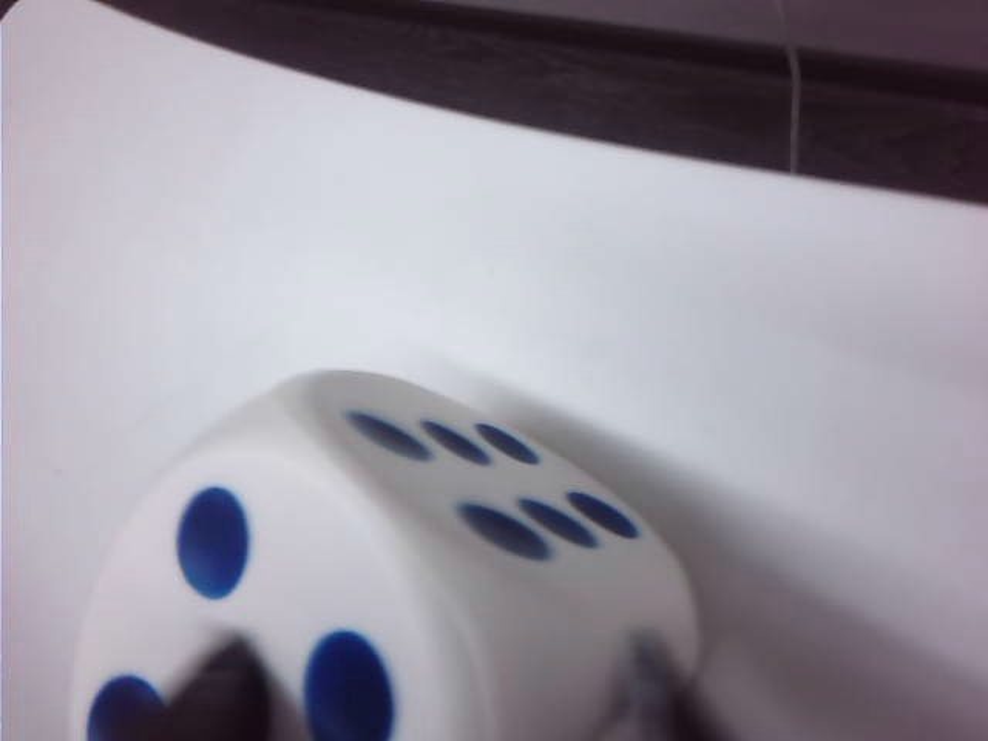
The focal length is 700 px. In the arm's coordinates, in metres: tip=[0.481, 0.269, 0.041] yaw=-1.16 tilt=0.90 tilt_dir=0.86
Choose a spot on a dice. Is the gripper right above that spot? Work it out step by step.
Dice: at (386, 571)
Where the gripper would land: (437, 641)
Offset right in the image ≈ 0.000 m
Offset up in the image ≈ 0.009 m
Image right, in the arm's axes = (cos(yaw), sin(yaw)) = (cos(-1.16), sin(-1.16)) = (0.399, -0.917)
Image up, in the arm's axes = (-sin(yaw), cos(yaw)) = (0.917, 0.399)
Move = offset right × image right + offset up × image up = 0.000 × (0.399, -0.917) + 0.009 × (0.917, 0.399) = (0.008, 0.004) m
Goal = tip + move = (0.481, 0.269) + (0.008, 0.004) = (0.489, 0.273) m
Length of the move = √(0.008² + 0.004²) = 0.009 m
Lined up (within 0.02 m)? 0.009 < 0.02, so yes
